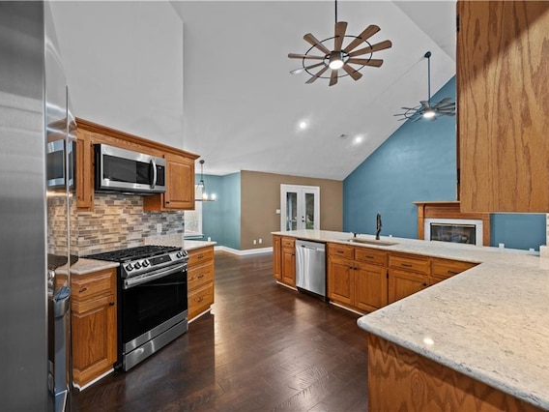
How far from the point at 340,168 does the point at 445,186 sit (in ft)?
9.35

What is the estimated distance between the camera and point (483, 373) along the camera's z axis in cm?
78

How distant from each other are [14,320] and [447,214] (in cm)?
751

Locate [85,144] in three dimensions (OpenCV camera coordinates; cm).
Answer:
(-157, -51, 215)

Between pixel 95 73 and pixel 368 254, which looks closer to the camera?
pixel 95 73

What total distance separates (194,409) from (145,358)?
785mm

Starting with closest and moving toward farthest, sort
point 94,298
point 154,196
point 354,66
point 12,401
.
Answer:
point 12,401, point 94,298, point 154,196, point 354,66

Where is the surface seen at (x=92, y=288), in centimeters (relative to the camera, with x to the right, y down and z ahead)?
(-136, 62, 194)

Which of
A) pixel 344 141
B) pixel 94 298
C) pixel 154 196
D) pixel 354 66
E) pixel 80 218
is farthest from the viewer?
pixel 344 141

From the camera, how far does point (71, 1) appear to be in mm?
2025

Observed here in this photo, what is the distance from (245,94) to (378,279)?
3503 millimetres

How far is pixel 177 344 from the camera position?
2.55m

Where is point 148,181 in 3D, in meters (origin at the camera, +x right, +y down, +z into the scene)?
(-1.27, -0.25, 2.63)

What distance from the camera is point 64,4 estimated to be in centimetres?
201

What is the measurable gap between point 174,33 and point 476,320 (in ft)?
11.7

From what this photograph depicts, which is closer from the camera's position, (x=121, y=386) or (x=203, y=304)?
(x=121, y=386)

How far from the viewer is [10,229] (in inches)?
15.3

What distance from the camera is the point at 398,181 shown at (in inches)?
302

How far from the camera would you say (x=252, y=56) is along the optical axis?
382 centimetres

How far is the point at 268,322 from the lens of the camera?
307 cm

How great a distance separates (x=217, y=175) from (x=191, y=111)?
3538 mm

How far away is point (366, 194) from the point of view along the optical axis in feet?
28.0
